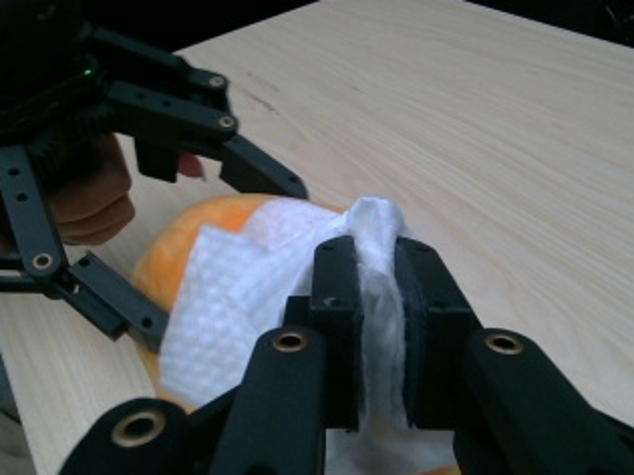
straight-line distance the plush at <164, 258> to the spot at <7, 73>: 9.1 cm
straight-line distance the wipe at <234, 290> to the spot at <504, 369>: 6.8 cm
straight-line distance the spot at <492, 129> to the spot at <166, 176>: 26.9 cm
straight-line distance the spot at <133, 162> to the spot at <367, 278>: 33.8 cm
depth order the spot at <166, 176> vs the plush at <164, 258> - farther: the spot at <166, 176>
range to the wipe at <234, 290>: 11.0 cm
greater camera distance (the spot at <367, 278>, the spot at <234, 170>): the spot at <234, 170>
